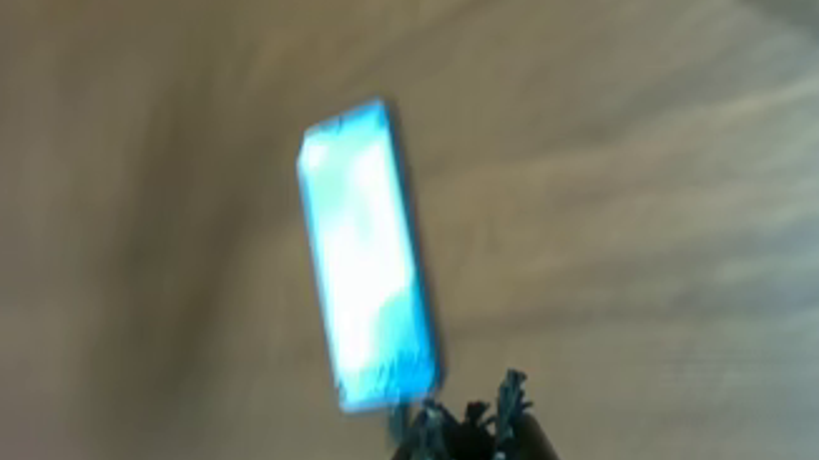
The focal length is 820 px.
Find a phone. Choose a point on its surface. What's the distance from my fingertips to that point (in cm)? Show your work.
Where the fingertips would meet: pixel (491, 452), depth: about 9.5 cm
Phone: pixel (352, 179), depth: about 46.9 cm
Ahead = object depth - fingertip depth = 46.9 - 9.5 = 37.4 cm
Right of the fingertips: about -8.0 cm
Down from the fingertips: about -1.9 cm
Total distance = sqrt(ahead^2 + right^2 + down^2) = sqrt(37.4^2 + (-8.0)^2 + (-1.9)^2) = 38.3 cm
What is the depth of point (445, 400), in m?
0.435
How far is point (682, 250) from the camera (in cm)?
36.1
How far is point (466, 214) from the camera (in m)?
0.432
